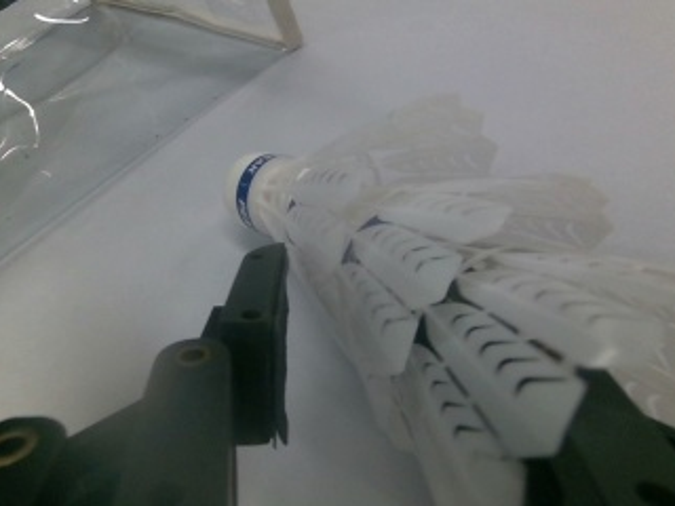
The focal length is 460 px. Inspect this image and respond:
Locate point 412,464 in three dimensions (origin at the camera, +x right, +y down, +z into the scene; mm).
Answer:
(16, 47, 103)

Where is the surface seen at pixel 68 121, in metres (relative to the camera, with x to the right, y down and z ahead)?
(-0.138, -0.068, 0.226)

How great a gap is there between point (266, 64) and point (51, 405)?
0.18 metres

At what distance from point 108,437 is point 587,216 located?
127 mm

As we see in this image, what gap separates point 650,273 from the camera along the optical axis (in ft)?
0.34

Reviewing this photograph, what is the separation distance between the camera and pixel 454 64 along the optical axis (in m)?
0.20

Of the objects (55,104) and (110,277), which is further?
(55,104)

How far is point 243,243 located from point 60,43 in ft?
0.81

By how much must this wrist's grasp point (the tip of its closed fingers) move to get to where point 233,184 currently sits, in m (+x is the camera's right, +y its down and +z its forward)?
(-0.034, -0.027, 0.028)

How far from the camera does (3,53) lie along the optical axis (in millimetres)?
297

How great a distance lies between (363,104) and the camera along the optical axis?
0.19 meters

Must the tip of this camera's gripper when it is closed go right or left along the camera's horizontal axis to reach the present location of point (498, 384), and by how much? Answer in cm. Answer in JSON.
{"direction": "right", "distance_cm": 2.0}

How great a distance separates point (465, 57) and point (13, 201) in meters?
0.21

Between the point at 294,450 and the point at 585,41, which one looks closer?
the point at 294,450

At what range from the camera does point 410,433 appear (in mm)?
79

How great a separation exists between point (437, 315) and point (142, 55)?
10.05 inches

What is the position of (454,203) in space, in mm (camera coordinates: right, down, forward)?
(24, -10, 95)

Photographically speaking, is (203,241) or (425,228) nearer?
(425,228)

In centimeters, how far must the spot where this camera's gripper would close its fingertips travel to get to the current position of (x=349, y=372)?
2.6

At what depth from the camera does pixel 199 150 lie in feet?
0.63

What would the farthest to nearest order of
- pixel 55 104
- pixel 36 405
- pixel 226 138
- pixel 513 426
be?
1. pixel 55 104
2. pixel 226 138
3. pixel 36 405
4. pixel 513 426

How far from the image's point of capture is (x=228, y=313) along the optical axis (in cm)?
7.5

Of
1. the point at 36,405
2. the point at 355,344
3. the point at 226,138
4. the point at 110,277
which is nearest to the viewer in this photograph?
the point at 355,344

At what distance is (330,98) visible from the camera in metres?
0.20

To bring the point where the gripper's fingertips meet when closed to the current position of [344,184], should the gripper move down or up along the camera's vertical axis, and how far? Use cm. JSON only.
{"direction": "up", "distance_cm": 2.3}

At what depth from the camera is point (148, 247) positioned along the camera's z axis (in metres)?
0.16
